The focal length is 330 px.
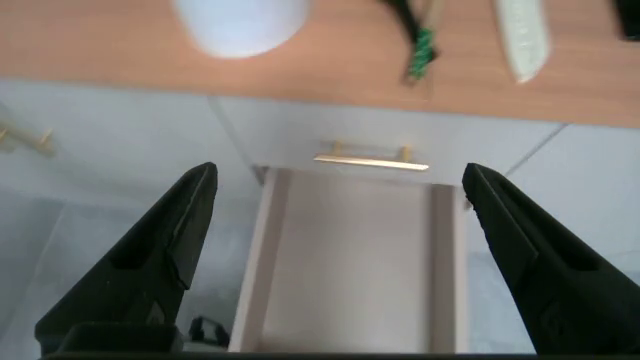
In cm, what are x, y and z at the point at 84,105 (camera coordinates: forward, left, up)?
(39.9, 28.7, 9.2)

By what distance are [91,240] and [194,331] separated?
57.0 cm

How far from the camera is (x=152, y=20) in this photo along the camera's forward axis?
40.7cm

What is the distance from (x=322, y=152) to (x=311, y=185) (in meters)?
0.278

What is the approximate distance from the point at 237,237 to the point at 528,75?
0.925 meters

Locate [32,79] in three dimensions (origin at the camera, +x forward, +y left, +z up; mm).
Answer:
(371, 326, 115)

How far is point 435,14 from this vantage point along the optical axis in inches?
15.11

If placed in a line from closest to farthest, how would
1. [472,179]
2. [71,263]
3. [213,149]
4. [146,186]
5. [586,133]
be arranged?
[472,179], [586,133], [213,149], [146,186], [71,263]

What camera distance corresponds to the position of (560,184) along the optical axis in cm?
40.9

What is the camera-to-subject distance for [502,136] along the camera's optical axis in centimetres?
34.0

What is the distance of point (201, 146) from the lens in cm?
45.8

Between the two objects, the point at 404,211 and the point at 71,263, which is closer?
the point at 404,211

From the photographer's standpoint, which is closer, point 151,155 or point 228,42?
point 228,42

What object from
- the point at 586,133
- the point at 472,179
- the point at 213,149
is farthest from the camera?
the point at 213,149

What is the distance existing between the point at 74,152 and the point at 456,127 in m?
0.588

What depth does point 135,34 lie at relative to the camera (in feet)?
1.300

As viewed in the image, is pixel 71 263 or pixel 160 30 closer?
pixel 160 30

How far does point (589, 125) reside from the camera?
0.309m

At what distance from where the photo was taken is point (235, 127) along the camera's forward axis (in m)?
0.399

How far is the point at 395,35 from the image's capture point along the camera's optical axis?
1.213ft

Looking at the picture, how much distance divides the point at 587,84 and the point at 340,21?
268 mm

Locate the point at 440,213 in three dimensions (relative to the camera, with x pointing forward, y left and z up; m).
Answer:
(0.618, -0.230, -0.063)

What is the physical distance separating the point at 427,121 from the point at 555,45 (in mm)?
171
